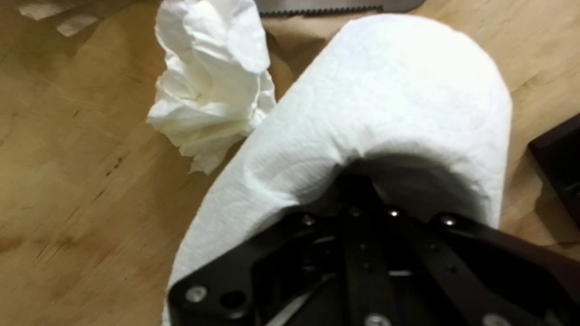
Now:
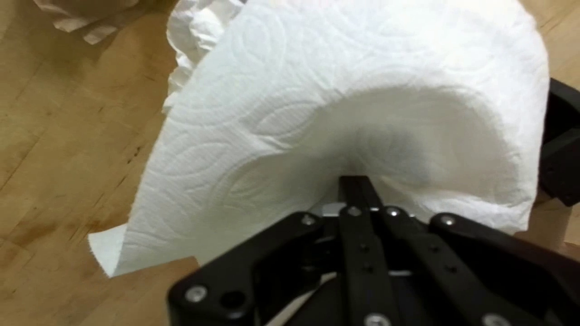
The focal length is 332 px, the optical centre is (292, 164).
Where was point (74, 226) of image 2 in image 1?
[43, 242]
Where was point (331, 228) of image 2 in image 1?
on the gripper
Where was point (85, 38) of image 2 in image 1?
[59, 28]
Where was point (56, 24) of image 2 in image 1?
[22, 10]
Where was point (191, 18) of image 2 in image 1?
[185, 12]
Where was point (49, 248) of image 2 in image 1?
[14, 265]
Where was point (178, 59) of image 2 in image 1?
[168, 60]
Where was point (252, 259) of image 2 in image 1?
on the gripper
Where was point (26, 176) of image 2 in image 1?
out of view
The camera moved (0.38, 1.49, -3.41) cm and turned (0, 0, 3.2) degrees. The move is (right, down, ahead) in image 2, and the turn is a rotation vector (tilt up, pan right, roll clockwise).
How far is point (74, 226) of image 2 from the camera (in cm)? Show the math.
In image 1: (43, 242)
Lens distortion: small
Without the rotation = (43, 242) rotated by (0, 0, -3.2) degrees = (48, 256)
Parallax in y = 256 - 226 = 30 px
Pixels from centre = 256 - 164 = 92 px
Depth = (focal length * move down - pixels from centre * move ahead) / parallax = (332 * 1.49 - 92 * (-3.41)) / 30 = (494.68 - (-313.72)) / 30 = 808.4 / 30 = 26.9 cm
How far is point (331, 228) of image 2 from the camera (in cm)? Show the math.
In image 1: it moves with the camera, so can't triangulate
Depth ≈ 12.5 cm
